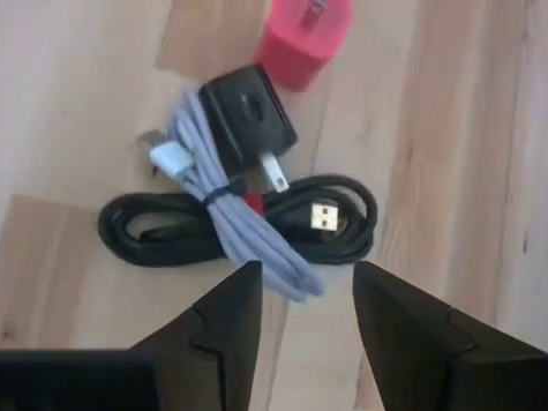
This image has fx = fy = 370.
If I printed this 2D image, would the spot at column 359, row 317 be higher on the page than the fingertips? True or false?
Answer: False
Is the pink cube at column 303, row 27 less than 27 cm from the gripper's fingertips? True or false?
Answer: True
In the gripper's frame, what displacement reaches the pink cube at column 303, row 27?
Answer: Right 0.2 cm, up 7.4 cm, forward 8.2 cm
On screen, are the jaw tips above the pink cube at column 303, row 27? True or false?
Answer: False
